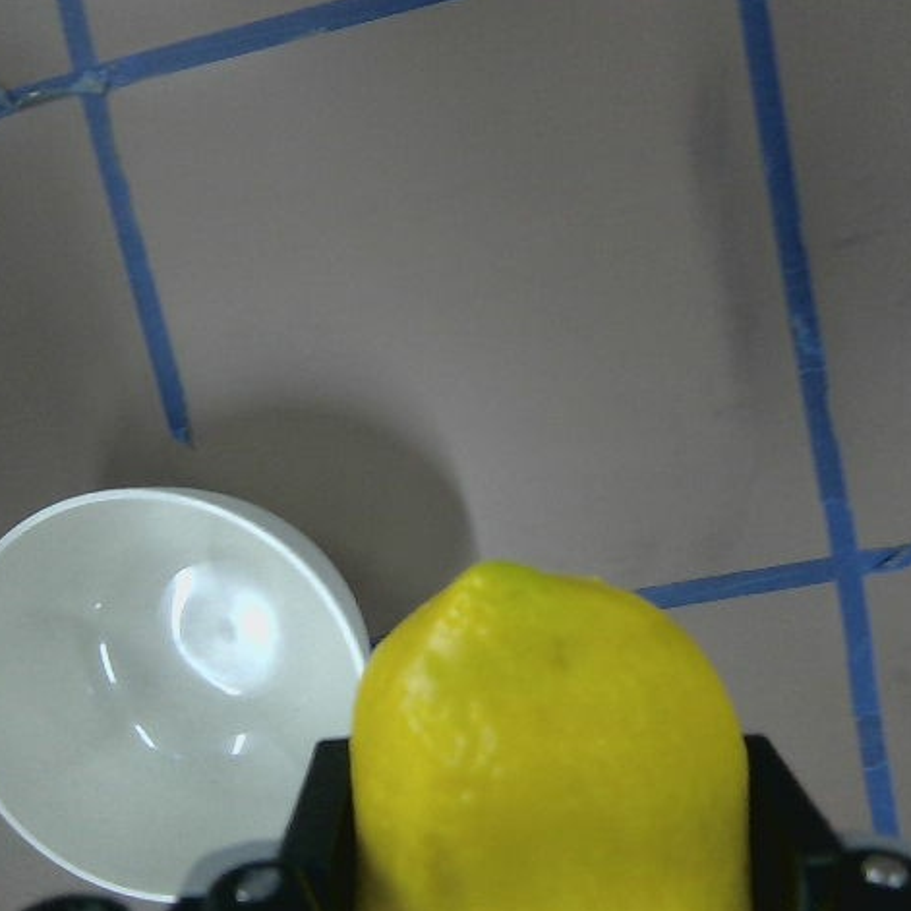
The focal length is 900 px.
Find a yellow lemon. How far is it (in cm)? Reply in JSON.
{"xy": [550, 768], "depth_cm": 12.2}
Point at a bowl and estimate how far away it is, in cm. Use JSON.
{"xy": [157, 646], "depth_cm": 37.8}
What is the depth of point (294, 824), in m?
0.126
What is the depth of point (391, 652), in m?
0.141
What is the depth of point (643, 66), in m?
0.319
